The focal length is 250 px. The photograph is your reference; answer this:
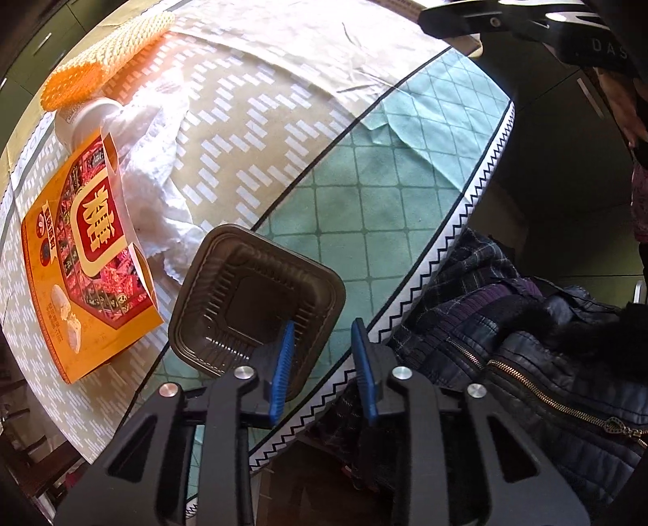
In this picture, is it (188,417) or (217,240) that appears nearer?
(188,417)

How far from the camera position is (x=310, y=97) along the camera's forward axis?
0.446 ft

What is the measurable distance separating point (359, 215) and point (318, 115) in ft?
0.23

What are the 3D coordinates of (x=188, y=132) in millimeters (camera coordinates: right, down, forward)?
(-86, -86, 127)

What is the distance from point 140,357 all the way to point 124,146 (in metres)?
0.14

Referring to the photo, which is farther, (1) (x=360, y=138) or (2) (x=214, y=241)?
(1) (x=360, y=138)

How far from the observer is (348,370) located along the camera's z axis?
0.437ft

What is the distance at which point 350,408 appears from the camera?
280 mm

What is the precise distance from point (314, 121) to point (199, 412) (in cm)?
15.9

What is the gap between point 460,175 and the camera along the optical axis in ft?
0.48

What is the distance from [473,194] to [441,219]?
3.7 cm

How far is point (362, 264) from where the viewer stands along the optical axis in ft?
0.45

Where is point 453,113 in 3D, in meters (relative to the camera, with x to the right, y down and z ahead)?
(0.103, -0.119, 0.148)

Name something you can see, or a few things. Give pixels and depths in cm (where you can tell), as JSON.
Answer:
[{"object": "orange snack box", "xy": [89, 266]}, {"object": "white bottle", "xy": [84, 117]}, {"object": "dark plastic tray", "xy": [247, 299], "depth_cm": 12.6}, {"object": "dark jacket", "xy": [526, 364]}]

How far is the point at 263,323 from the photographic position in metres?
0.13

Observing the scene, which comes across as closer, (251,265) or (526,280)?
(251,265)

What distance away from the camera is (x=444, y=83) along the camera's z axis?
0.487 ft

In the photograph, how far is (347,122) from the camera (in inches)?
5.43
